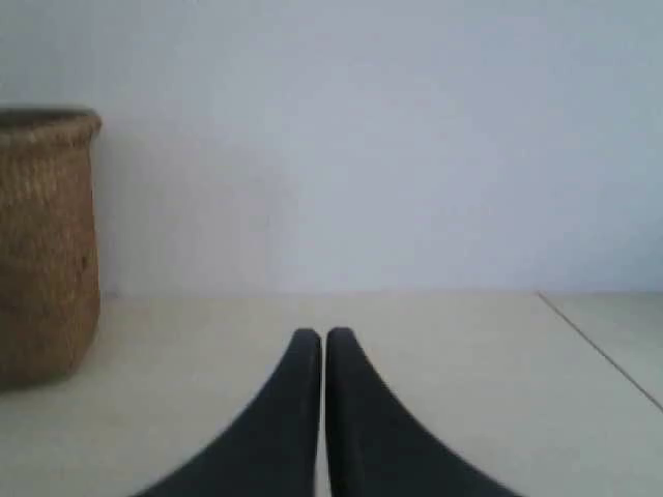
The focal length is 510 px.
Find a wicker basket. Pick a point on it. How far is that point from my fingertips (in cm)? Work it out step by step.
Where the fingertips would meet: at (327, 362), depth ~ 12.0 cm
Wicker basket: at (41, 249), depth ~ 46.6 cm
Forward = object depth - fingertip depth = 46.6 - 12.0 = 34.6 cm
Right of the fingertips ~ -26.0 cm
Down from the fingertips ~ -1.2 cm
Total distance = sqrt(forward**2 + right**2 + down**2) = sqrt(34.6**2 + (-26.0)**2 + (-1.2)**2) = 43.3 cm
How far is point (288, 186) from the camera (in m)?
0.64
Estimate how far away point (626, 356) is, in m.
0.57
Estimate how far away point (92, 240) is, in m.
0.54
